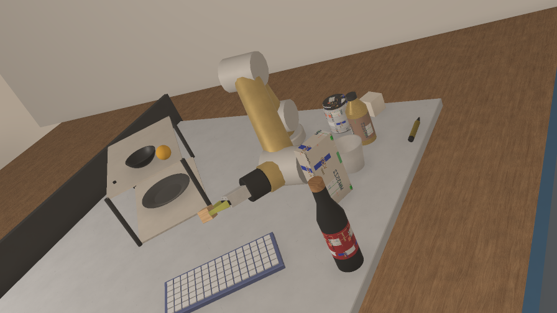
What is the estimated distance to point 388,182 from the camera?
1.212 meters

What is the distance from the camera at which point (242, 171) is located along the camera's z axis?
1535mm

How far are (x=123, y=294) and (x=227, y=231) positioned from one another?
1.024 feet

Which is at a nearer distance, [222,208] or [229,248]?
[222,208]

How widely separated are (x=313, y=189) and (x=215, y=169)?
2.432 feet

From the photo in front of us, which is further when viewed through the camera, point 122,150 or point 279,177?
point 122,150

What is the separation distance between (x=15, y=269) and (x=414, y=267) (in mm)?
1416

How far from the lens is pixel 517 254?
175.6 centimetres

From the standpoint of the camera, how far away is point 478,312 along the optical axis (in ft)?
5.349

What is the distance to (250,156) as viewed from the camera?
159.6cm

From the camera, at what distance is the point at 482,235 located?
1887mm

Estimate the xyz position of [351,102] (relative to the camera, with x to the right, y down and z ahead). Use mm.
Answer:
(203, -151, 1336)

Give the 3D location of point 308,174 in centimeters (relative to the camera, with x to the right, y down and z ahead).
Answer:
(7.3, 4.5, 116.9)

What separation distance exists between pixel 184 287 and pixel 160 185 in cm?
55.2

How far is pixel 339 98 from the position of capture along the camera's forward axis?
146.1 centimetres

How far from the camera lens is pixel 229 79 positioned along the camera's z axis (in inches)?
53.47

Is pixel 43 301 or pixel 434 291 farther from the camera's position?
pixel 434 291
